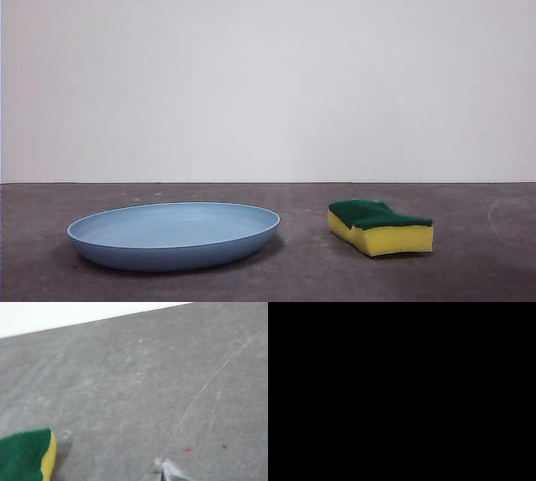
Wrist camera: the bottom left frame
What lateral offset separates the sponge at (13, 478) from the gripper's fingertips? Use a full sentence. The off-center distance of the sponge at (13, 478) from the gripper centerline is 139 millimetres left.
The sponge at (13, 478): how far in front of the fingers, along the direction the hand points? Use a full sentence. Only counting the approach direction, the sponge at (13, 478) is forward of the fingertip plane by 119 millimetres.
